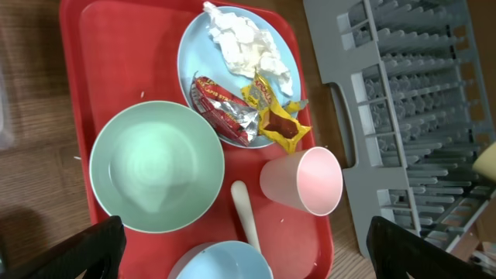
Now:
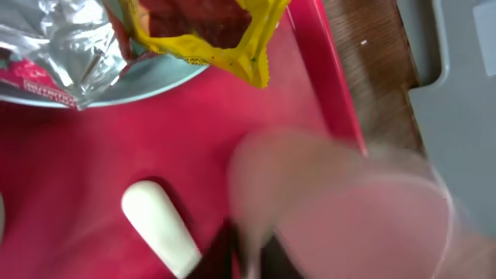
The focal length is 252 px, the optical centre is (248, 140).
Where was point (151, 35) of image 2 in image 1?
[263, 128]
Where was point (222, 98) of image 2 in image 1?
[272, 155]
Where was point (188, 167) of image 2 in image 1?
[255, 180]
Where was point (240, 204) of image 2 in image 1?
[271, 204]
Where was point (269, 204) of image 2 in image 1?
[282, 208]
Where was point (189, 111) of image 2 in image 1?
[260, 157]
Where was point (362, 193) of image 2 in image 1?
[322, 218]
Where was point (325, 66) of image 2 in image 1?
hidden
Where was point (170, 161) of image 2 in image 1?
[249, 176]
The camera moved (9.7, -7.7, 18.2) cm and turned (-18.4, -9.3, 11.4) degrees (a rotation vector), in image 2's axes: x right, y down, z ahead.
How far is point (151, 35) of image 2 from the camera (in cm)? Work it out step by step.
Same point in image 1: (263, 128)
Lens distortion: small
Corrected for the turn = (263, 128) rotated by (18.4, 9.3, -11.4) degrees = (296, 34)
Parallax in x = 296 − 151 = 145 px
Pixels from centre = 296 − 248 = 48 px
Depth = (focal length × move right − pixels from centre × move ahead) ÷ parallax = (252 × 9.7 − 48 × 18.2) ÷ 145 = (2444.4 − 873.6) ÷ 145 = 1570.8 ÷ 145 = 10.8 cm
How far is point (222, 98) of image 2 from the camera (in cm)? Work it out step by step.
Same point in image 1: (272, 155)
Lens distortion: small
Corrected for the turn = (272, 155) rotated by (18.4, 9.3, -11.4) degrees = (310, 62)
Parallax in x = 310 − 222 = 88 px
Pixels from centre = 310 − 248 = 62 px
Depth = (focal length × move right − pixels from centre × move ahead) ÷ parallax = (252 × 9.7 − 62 × 18.2) ÷ 88 = (2444.4 − 1128.4) ÷ 88 = 1316 ÷ 88 = 15.0 cm
